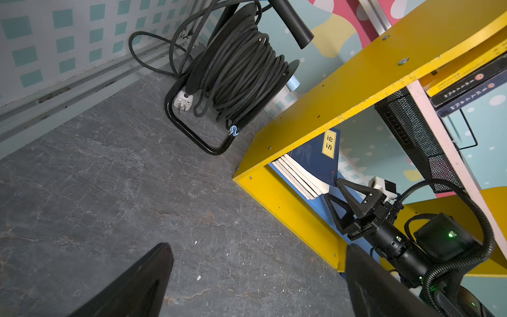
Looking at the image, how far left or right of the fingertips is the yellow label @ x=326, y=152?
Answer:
Probably 17.0 centimeters to the right.
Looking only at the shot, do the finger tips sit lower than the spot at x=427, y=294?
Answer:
No.
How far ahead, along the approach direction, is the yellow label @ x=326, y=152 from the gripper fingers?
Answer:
32.0 centimeters ahead.
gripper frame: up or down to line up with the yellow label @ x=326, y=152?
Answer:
Shift down.
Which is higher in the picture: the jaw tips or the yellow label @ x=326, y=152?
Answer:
The yellow label @ x=326, y=152 is higher in the picture.
